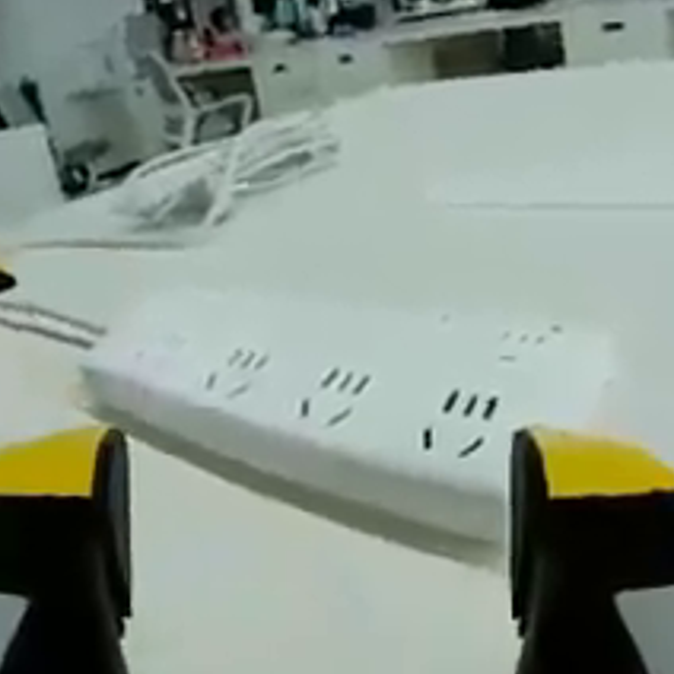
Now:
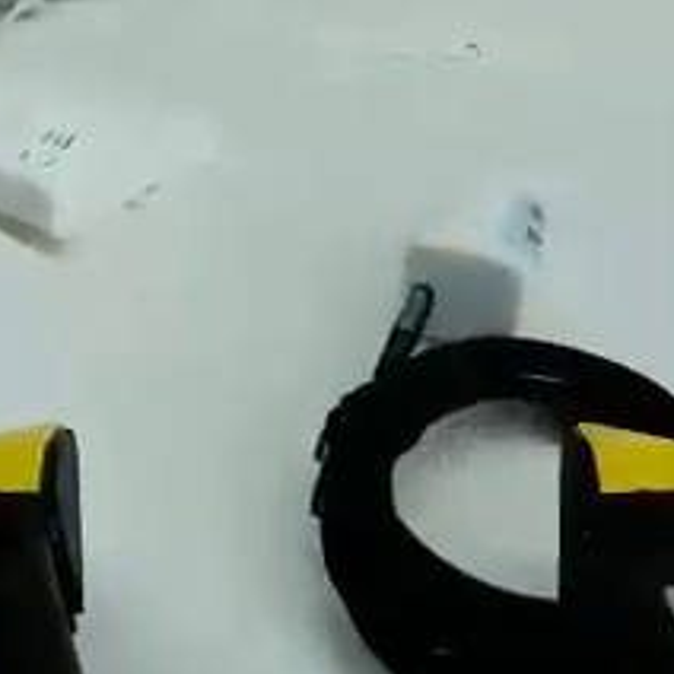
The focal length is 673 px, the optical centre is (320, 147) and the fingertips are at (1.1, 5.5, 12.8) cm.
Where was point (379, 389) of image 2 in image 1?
out of view
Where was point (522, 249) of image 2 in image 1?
out of view
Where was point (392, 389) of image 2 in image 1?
out of view
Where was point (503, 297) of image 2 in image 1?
out of view
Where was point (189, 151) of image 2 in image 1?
[589, 367]
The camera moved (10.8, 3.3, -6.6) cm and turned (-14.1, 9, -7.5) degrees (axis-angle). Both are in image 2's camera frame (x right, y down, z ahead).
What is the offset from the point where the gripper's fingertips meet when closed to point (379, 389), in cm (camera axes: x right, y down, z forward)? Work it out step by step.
In image 1: out of view, so can't triangulate
Depth ≈ 14.3 cm
Right of the camera ≈ 1.3 cm
Down from the camera ≈ 5.4 cm
Offset = (right, down, depth) - fingertips = (1.3, 5.4, 14.3) - (1.1, 5.5, 12.8) = (0.2, -0.1, 1.5) cm
Would closing now pinch that exact spot? no
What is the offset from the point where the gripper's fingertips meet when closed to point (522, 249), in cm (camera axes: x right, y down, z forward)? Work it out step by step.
In image 1: out of view, so can't triangulate
Depth ≈ 17.4 cm
Right of the camera ≈ 5.4 cm
Down from the camera ≈ 2.7 cm
Offset = (right, down, depth) - fingertips = (5.4, 2.7, 17.4) - (1.1, 5.5, 12.8) = (4.3, -2.8, 4.6) cm
Would closing now pinch that exact spot? no
